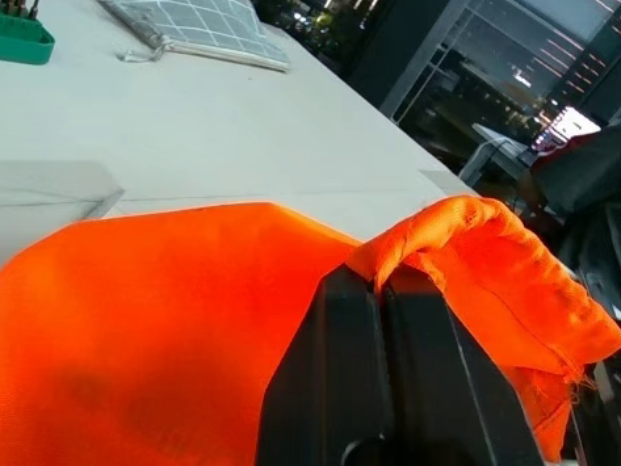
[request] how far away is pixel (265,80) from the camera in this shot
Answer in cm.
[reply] 53.9 cm
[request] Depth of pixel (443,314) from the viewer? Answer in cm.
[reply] 7.3 cm
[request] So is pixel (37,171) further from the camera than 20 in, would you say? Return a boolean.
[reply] false
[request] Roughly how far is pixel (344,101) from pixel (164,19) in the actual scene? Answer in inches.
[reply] 9.8 in
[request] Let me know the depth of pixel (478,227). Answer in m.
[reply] 0.101 m
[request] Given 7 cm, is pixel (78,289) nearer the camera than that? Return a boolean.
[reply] false
